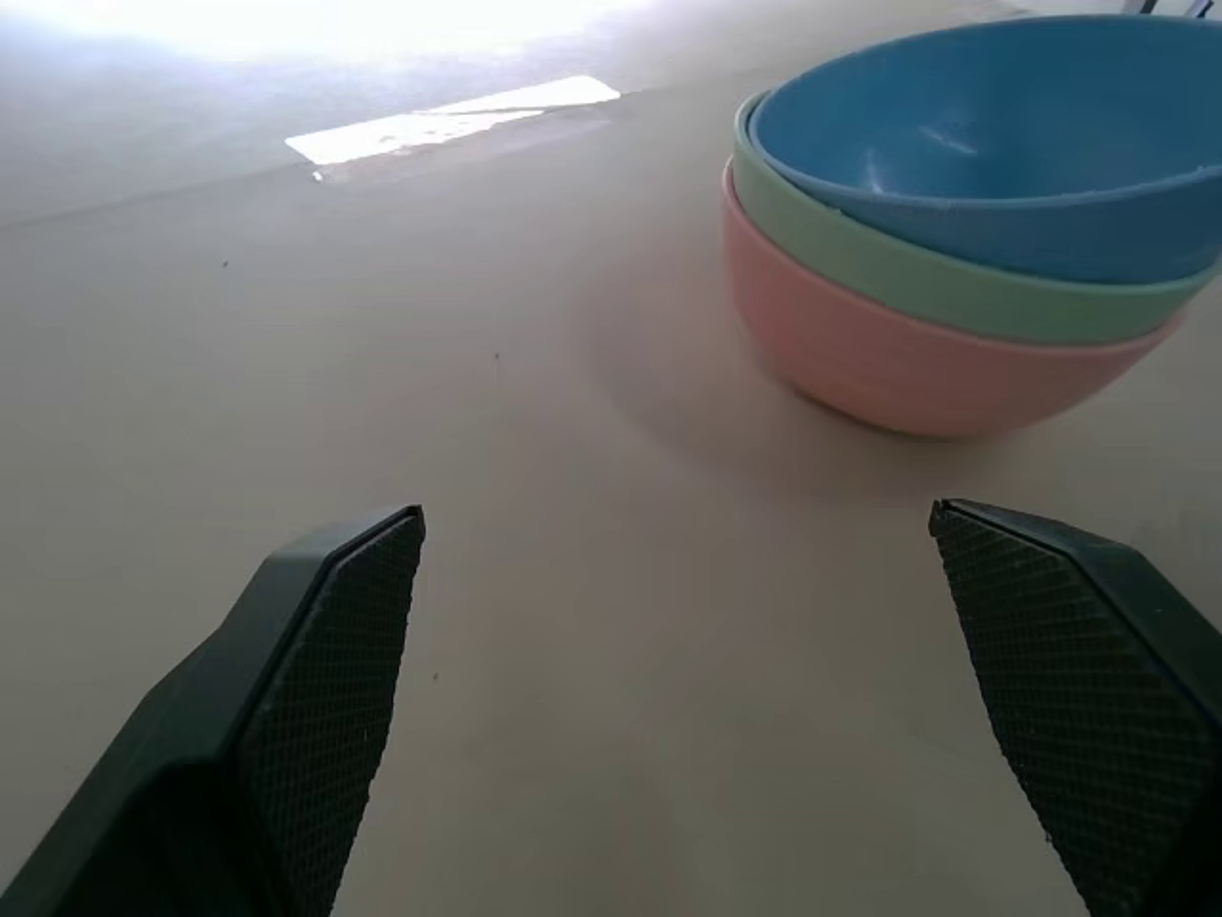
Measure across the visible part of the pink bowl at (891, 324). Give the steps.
True size ≈ 10.2 cm
Edges: (730, 272), (1095, 391)
Apparent size = sqrt((1095 - 730)^2 + (391 - 272)^2) = 384 px
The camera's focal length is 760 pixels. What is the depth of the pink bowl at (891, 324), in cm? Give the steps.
Distance from the camera = focal length * true size / apparent size = 760 * 10.2 / 384 = 20.2 cm
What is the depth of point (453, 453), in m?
0.20
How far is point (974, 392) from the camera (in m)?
0.19
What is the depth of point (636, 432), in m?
0.22
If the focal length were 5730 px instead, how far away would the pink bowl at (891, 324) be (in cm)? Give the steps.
Distance from the camera = focal length * true size / apparent size = 5730 * 10.2 / 384 = 152.2 cm
